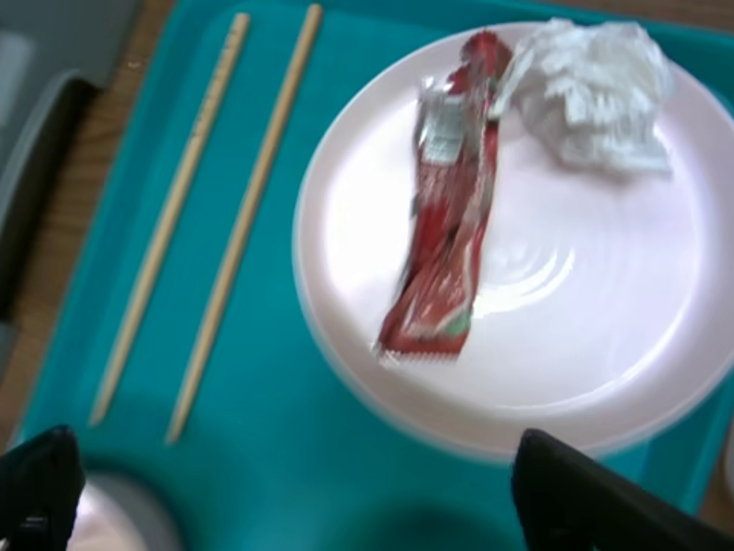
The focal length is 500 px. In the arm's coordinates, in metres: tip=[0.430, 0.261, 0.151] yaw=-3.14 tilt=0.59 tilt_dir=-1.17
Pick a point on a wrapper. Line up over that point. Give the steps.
Wrapper: at (430, 314)
Going straight down, the gripper lands at: (368, 384)
Offset right in the image ≈ 0.027 m
Offset up in the image ≈ 0.030 m
Image right, in the arm's axes = (cos(yaw), sin(yaw)) = (cos(-3.14), sin(-3.14)) = (-1.000, -0.002)
Image up, in the arm's axes = (-sin(yaw), cos(yaw)) = (0.002, -1.000)
Move = offset right * image right + offset up * image up = 0.027 * (-1.000, -0.002) + 0.030 * (0.002, -1.000) = (-0.027, -0.030) m
New position = tip + move = (0.430, 0.261) + (-0.027, -0.030) = (0.403, 0.231) m
Distance to move = sqrt((-0.027)^2 + (-0.030)^2) = 0.040 m
Lined up to begin with (within 0.02 m)? 0.040 >= 0.02, so no
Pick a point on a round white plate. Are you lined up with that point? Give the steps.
Round white plate: at (627, 267)
Going straight down, the gripper lands at: (368, 384)
Offset right in the image ≈ 0.109 m
Offset up in the image ≈ 0.051 m
Image right, in the arm's axes = (cos(yaw), sin(yaw)) = (cos(-3.14), sin(-3.14)) = (-1.000, -0.002)
Image up, in the arm's axes = (-sin(yaw), cos(yaw)) = (0.002, -1.000)
Move = offset right * image right + offset up * image up = 0.109 * (-1.000, -0.002) + 0.051 * (0.002, -1.000) = (-0.109, -0.051) m
New position = tip + move = (0.430, 0.261) + (-0.109, -0.051) = (0.321, 0.210) m
Distance to move = sqrt((-0.109)^2 + (-0.051)^2) = 0.120 m
Lined up (within 0.02 m)? 0.120 >= 0.02, so no
